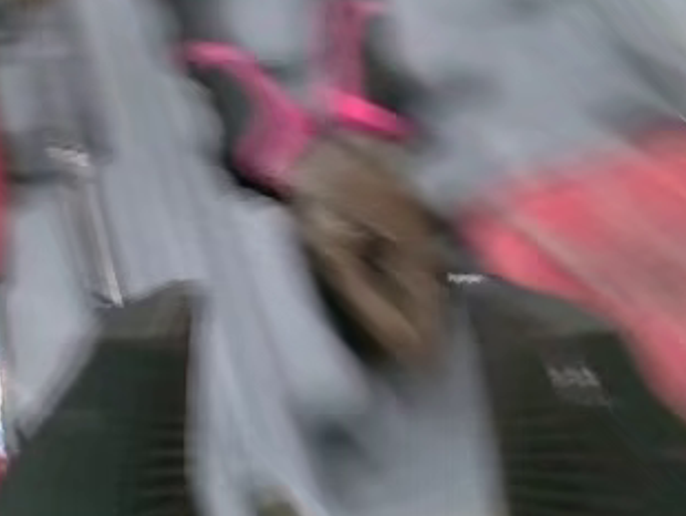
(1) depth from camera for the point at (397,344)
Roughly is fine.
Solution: 17 cm
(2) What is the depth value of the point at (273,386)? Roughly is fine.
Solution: 17 cm
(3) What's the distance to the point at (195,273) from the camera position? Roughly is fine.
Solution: 18 cm
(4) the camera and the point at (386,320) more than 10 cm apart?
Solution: yes
